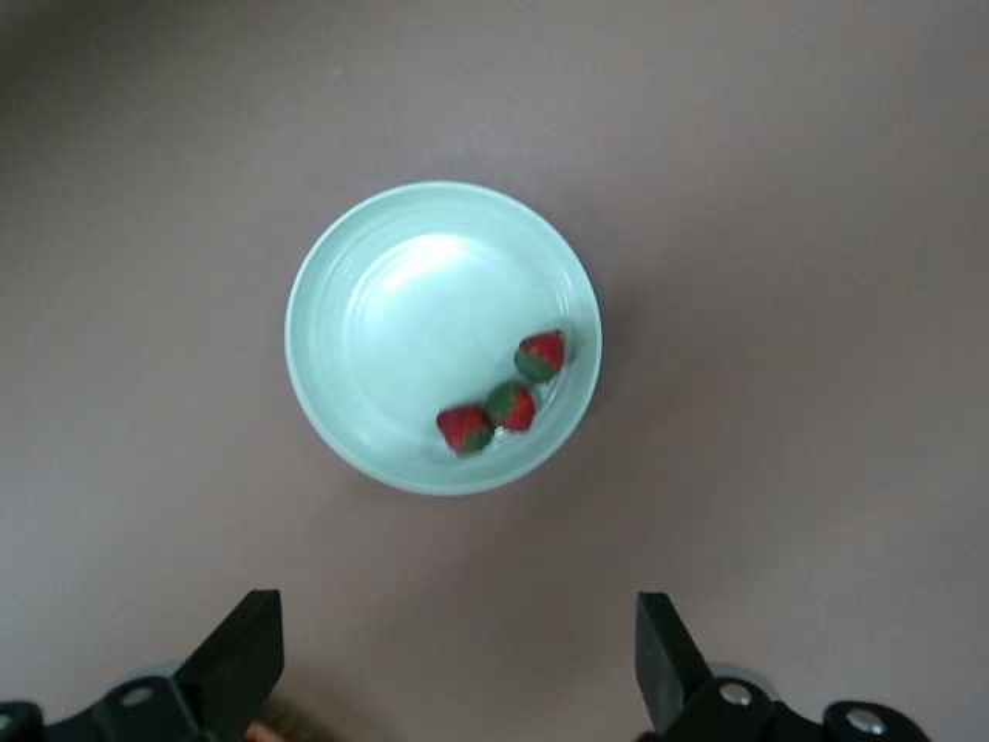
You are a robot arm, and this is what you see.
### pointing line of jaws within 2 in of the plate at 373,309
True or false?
false

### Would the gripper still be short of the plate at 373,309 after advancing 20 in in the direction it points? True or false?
false

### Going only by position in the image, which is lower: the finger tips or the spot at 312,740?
the spot at 312,740

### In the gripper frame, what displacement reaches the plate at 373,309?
left by 2.8 in, then up by 3.4 in, then forward by 9.2 in

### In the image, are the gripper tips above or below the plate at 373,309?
below

